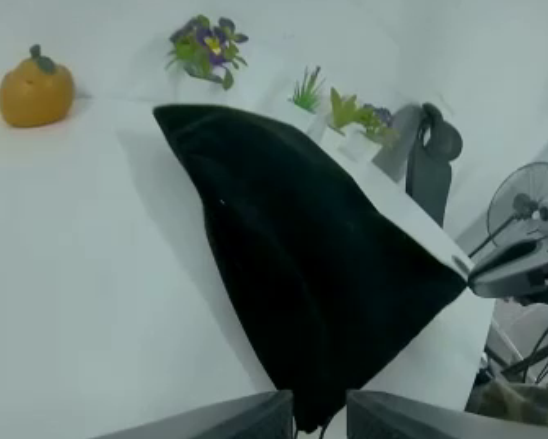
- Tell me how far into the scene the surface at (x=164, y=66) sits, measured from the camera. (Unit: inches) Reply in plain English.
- 15.2 inches or so.
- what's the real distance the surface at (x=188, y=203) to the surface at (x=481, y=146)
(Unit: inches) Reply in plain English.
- Estimated: 75.7 inches.
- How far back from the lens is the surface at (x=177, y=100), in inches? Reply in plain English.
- Its depth is about 15.8 inches.
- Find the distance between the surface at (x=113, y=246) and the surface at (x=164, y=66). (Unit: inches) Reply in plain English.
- Roughly 13.4 inches.
